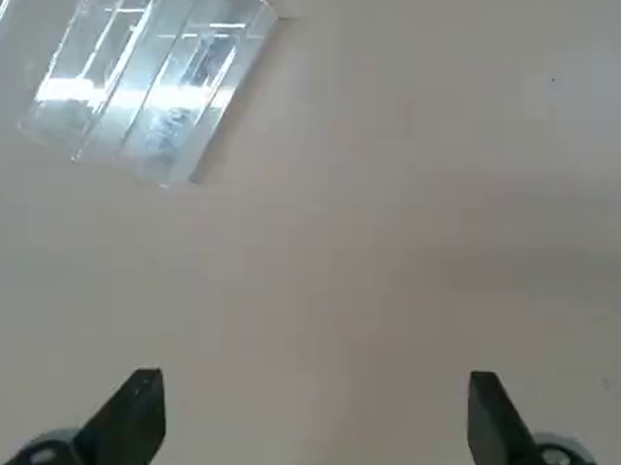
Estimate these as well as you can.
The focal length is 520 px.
**Question:** Depth to the holder at (117, 55), please. Report lengths in cm. Leave out the unit.
**Answer:** 61.0

**Question:** Estimate the real-world distance between the holder at (117, 55) and pixel (589, 256). Report lengths in cm. Leave out the unit.
**Answer:** 61.8

**Question:** What's the depth to pixel (205, 401) in cm? Leave out the unit.
**Answer:** 70.9

